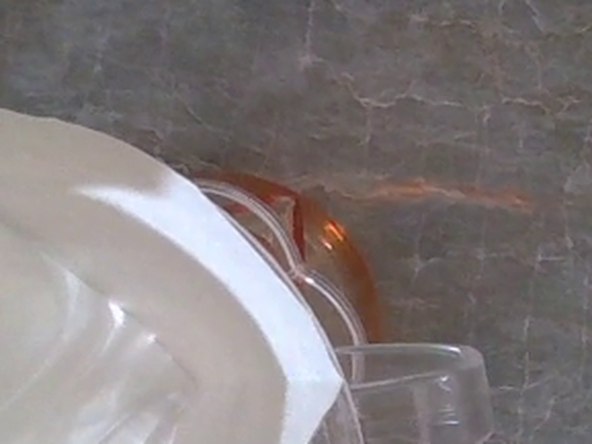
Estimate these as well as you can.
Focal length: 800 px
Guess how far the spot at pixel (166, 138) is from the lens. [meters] Around 0.284 m.
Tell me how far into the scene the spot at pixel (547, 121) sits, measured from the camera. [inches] Looks like 10.5 in.
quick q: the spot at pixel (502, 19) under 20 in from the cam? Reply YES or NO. YES
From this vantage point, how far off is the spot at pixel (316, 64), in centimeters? Roughly 27.6 cm from the viewpoint.
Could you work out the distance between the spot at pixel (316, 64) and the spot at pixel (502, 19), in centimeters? 6.3 cm
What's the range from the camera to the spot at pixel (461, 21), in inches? Somewhere near 10.6 in.
